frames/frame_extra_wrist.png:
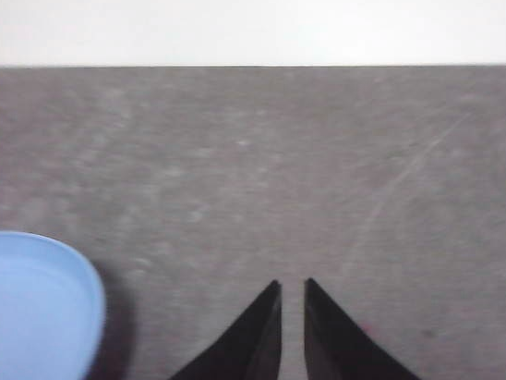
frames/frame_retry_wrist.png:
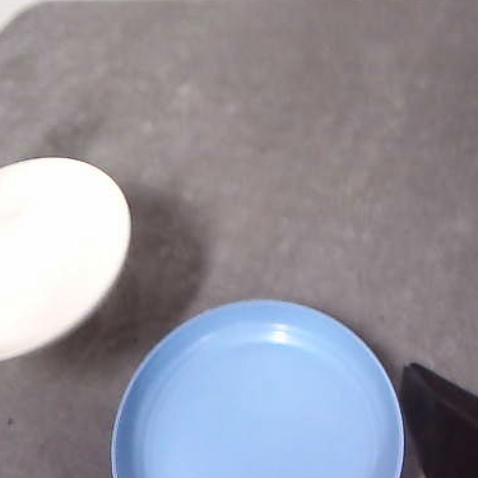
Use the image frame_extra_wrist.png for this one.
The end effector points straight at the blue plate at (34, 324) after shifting 15.5 centimeters to the left and 9.2 centimeters down.
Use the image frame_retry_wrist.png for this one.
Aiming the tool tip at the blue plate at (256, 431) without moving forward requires 4.7 centimeters to the right and 19.9 centimeters down.
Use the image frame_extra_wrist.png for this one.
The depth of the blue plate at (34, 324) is 25.1 centimeters.
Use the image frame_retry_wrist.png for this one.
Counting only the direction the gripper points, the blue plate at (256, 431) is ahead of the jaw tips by 22.9 centimeters.
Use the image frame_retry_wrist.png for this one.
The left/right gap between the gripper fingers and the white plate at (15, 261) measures 15.0 centimeters to the left.
